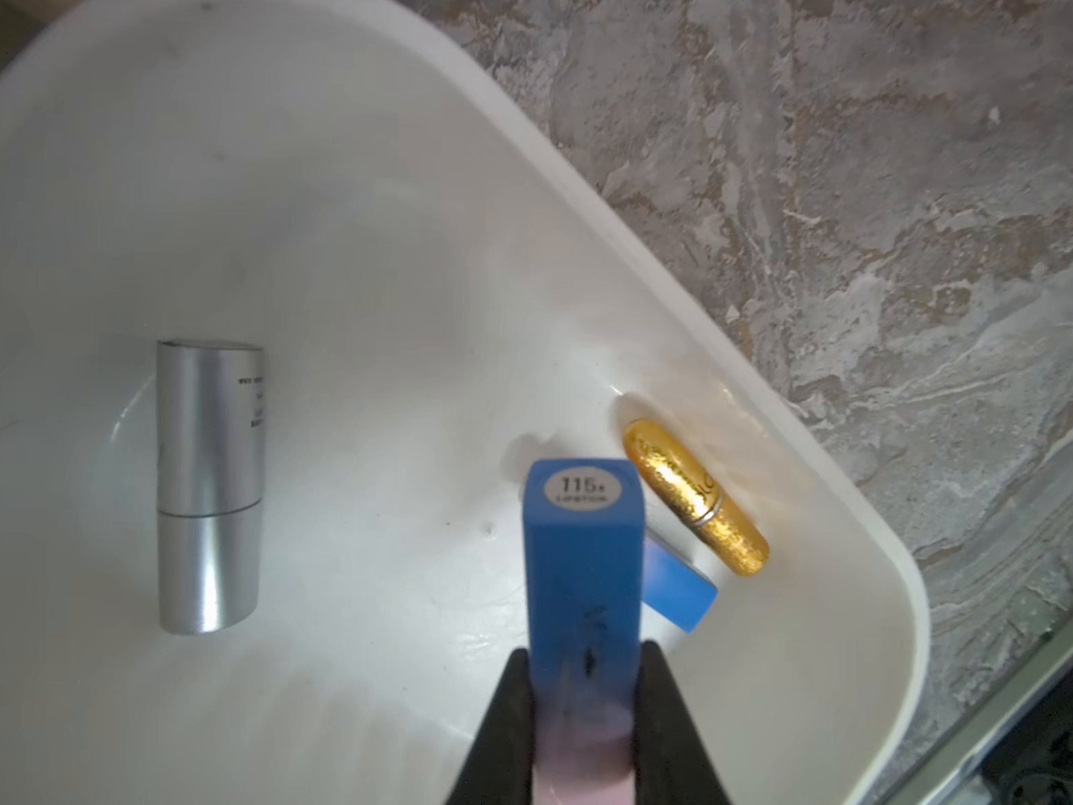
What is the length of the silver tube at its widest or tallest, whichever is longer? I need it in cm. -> 8.1
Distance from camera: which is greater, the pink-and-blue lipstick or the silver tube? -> silver tube
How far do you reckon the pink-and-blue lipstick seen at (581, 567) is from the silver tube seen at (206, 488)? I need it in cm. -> 12.6
